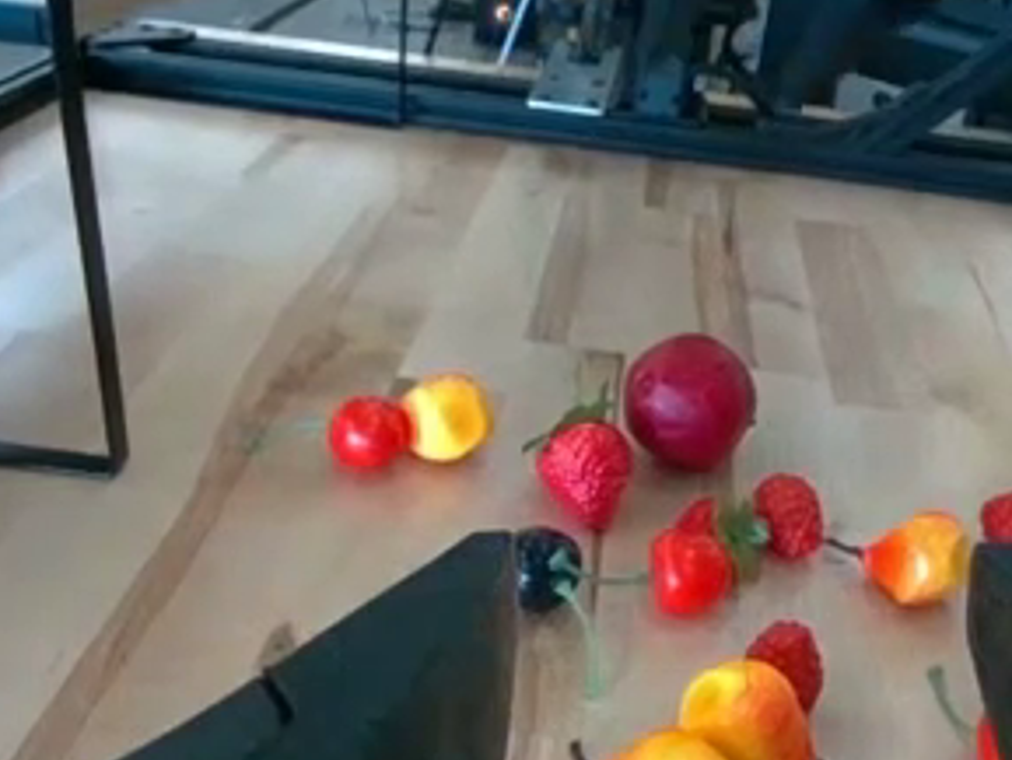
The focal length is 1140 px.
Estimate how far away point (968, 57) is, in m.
0.814
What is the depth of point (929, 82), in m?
0.780
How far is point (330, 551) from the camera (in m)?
0.356
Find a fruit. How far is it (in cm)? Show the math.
Pixel: (688, 401)
Endpoints: (689, 334), (689, 471)
Size in pixels = 471 - 334 = 137 px
True size ≈ 4.9 cm
Distance = focal length · true size / size in pixels = 1140 · 4.9 / 137 = 40.8 cm
